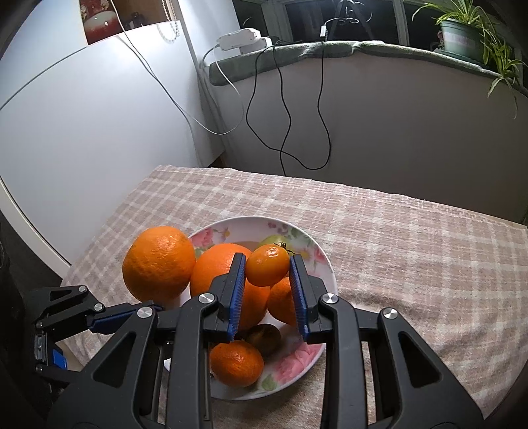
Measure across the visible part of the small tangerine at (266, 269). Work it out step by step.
True size: about 2.6 cm
Opposite edges: (264, 286), (271, 243)
Size in the image = sqrt((271 - 264)^2 + (286 - 243)^2) = 44 px
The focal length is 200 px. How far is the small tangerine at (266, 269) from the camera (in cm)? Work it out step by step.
Depth = focal length * true size / size in the image = 200 * 2.6 / 44 = 11.8 cm
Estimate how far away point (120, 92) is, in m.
0.337
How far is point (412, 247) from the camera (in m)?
0.176
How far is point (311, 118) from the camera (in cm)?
47.7
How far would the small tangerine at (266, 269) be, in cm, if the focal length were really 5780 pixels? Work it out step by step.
Depth = focal length * true size / size in the image = 5780 * 2.6 / 44 = 341.5 cm
